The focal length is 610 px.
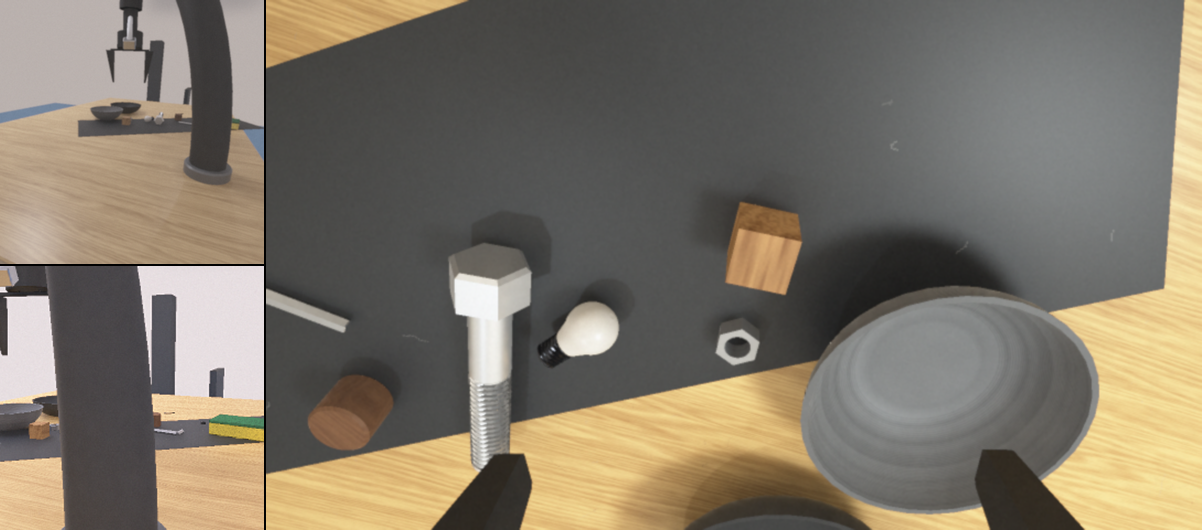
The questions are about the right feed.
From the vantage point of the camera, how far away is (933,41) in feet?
0.762

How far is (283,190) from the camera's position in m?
0.270

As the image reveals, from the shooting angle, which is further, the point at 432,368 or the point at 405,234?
the point at 432,368

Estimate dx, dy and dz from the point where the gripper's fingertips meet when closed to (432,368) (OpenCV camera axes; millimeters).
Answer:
(-162, 9, 184)

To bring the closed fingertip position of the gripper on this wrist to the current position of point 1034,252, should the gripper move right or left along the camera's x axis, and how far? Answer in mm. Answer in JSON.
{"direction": "right", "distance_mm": 132}

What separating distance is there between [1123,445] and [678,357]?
250 mm

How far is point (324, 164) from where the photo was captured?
0.866ft

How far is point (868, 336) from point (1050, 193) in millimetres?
102

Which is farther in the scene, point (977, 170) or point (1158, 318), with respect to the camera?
point (1158, 318)

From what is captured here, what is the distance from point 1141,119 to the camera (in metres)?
0.245

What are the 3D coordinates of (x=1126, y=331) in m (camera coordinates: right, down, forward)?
(0.191, 0.033, 0.297)

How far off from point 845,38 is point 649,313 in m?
0.153

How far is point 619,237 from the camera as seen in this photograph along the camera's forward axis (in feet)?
0.912

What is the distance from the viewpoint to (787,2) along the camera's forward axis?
22.6 cm

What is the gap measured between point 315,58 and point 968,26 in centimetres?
25.5

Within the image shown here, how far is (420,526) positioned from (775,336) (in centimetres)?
26.8

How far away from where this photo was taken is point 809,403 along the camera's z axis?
27.1 cm

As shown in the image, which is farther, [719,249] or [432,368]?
[432,368]

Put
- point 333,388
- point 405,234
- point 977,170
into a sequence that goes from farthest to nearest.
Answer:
point 333,388
point 405,234
point 977,170

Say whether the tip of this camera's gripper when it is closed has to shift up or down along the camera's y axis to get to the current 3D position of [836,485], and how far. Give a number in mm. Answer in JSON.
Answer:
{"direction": "down", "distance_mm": 62}

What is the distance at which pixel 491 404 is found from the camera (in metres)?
0.300

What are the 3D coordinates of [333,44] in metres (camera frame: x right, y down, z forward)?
(-0.157, -0.086, 0.239)

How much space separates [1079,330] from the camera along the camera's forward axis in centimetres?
29.7

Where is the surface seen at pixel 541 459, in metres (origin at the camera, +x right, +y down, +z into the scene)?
(-0.111, 0.113, 0.352)

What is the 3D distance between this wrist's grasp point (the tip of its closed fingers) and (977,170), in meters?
0.179

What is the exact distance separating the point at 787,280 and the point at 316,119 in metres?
0.207

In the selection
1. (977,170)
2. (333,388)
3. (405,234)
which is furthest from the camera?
(333,388)
